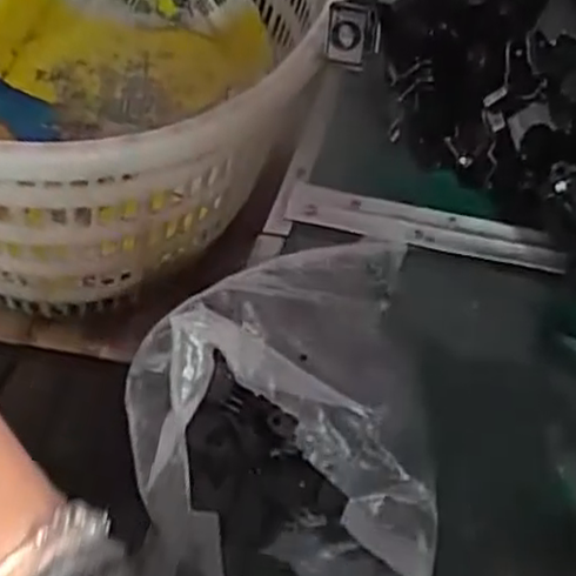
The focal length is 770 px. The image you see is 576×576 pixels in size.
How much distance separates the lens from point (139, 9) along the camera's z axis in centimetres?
109.8

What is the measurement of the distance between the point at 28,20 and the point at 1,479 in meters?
0.826

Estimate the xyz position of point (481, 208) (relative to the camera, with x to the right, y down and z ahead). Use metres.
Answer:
(0.139, -0.058, 0.558)

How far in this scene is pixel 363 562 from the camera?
0.398 meters

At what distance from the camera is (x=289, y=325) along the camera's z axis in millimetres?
418

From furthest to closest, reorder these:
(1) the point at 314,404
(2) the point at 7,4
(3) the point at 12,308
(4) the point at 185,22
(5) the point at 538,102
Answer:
(4) the point at 185,22 > (2) the point at 7,4 > (3) the point at 12,308 > (5) the point at 538,102 > (1) the point at 314,404

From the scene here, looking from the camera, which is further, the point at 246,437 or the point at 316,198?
the point at 316,198

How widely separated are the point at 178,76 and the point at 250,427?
76.7 centimetres

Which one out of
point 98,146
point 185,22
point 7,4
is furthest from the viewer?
point 185,22

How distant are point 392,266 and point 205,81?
2.240 feet

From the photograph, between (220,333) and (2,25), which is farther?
(2,25)

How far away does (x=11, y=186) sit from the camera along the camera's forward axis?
58.5 cm

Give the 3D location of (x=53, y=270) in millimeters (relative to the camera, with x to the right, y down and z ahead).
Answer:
(-216, -16, 709)

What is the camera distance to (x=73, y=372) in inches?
35.56

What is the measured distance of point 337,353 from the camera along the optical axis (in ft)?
1.323

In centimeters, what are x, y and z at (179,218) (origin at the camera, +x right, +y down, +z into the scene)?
(-10.3, -6.7, 72.8)

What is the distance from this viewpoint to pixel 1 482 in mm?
324

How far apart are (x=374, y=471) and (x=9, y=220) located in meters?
0.399

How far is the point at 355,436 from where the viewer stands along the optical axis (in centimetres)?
38.2

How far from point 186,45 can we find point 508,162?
69.9cm

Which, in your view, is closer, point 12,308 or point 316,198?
point 316,198

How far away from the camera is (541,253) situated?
513mm

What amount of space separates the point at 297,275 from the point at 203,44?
759 millimetres
